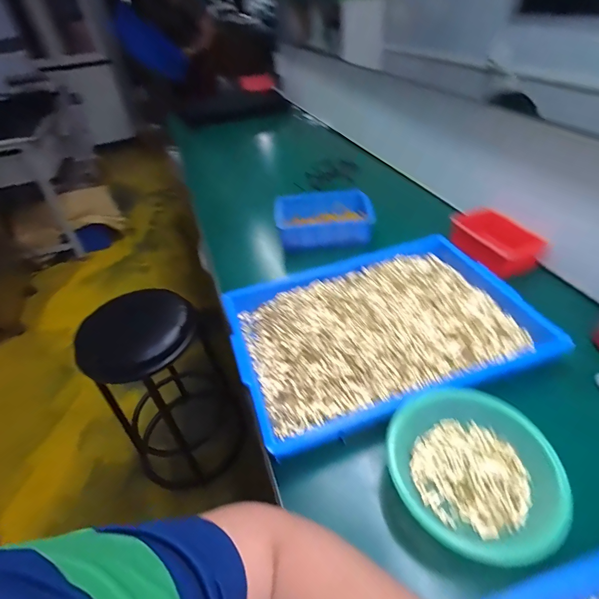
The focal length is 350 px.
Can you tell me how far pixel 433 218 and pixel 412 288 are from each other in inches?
24.05

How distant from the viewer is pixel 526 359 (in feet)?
1.541

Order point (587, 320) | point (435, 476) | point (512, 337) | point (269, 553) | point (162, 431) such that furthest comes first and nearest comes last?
point (162, 431)
point (587, 320)
point (512, 337)
point (435, 476)
point (269, 553)

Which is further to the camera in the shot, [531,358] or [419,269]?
[419,269]

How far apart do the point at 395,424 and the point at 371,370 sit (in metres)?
0.088

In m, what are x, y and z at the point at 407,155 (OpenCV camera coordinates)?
(0.565, -0.755, 1.847)

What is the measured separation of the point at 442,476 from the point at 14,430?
180.5 cm

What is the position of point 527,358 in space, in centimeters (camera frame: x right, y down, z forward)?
(30.3, 7.8, 46.9)

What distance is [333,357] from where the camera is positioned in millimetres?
479

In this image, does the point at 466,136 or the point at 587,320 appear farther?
the point at 466,136

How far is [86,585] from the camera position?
6.60 inches

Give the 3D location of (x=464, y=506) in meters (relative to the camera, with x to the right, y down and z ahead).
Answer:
(0.170, 0.213, 0.364)

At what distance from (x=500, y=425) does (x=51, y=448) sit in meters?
1.719

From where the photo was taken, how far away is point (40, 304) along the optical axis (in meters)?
2.300

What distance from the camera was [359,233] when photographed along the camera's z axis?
74.2 cm

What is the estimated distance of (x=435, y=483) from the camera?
0.382 meters

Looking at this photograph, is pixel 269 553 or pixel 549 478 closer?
pixel 269 553

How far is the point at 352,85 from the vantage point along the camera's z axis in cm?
187.9

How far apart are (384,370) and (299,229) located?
38.0 centimetres

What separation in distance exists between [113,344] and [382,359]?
0.709 metres

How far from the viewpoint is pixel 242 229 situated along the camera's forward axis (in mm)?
1701

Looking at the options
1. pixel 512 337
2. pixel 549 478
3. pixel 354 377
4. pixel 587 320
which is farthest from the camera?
pixel 587 320

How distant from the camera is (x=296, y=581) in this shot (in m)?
0.263
